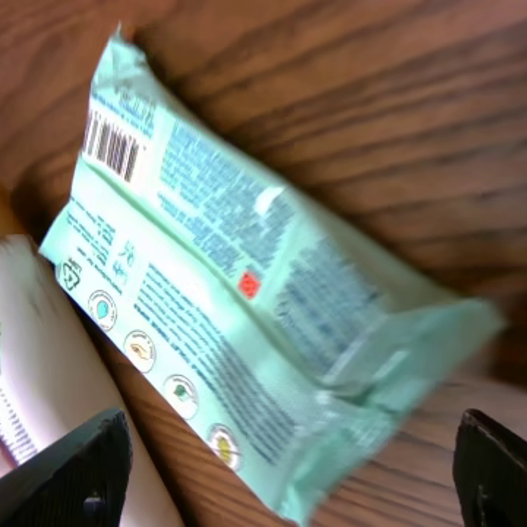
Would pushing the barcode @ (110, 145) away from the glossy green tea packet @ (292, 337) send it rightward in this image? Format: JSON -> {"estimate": "no"}
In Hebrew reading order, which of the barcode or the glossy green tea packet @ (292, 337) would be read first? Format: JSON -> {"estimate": "the glossy green tea packet"}
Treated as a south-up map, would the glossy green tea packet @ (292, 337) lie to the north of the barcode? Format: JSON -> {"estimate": "yes"}
